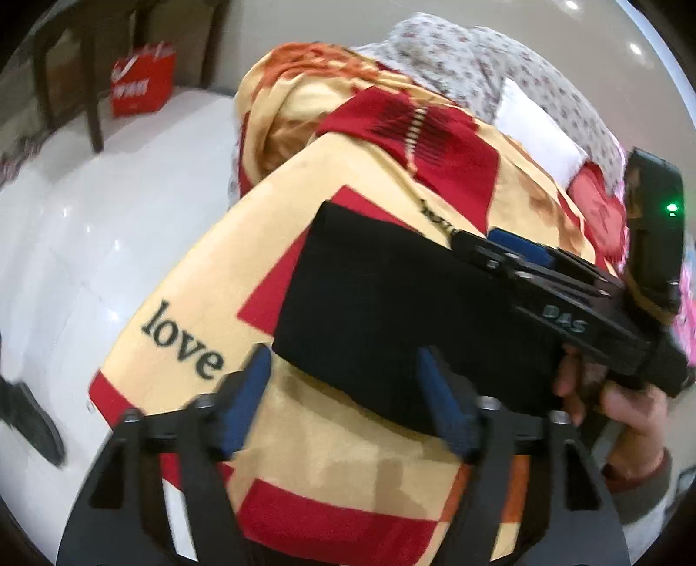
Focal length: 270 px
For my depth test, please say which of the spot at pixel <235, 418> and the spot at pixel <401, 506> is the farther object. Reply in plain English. When the spot at pixel <235, 418> and the spot at pixel <401, 506> are compared by camera distance, the farther is the spot at pixel <401, 506>.
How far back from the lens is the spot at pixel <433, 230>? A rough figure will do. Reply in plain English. The spot at pixel <433, 230> sits 0.25 meters from the camera.
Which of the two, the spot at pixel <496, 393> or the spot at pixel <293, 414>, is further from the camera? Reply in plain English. Ranking the spot at pixel <496, 393> and the spot at pixel <293, 414> by depth, the farther comes out as the spot at pixel <496, 393>.
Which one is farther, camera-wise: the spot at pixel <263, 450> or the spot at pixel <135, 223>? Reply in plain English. Of the spot at pixel <263, 450> and the spot at pixel <135, 223>, the more remote from the camera is the spot at pixel <135, 223>.
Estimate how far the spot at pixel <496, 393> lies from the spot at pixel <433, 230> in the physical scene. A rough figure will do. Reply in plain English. Taking depth into account, the spot at pixel <433, 230> and the spot at pixel <496, 393> are 0.16 meters apart.
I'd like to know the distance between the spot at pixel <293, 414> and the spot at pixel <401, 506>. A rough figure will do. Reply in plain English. The distance of the spot at pixel <293, 414> from the spot at pixel <401, 506> is about 0.09 meters.
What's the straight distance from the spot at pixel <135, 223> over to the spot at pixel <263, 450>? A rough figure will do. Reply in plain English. As the crow flies, the spot at pixel <135, 223> to the spot at pixel <263, 450> is 0.91 meters.
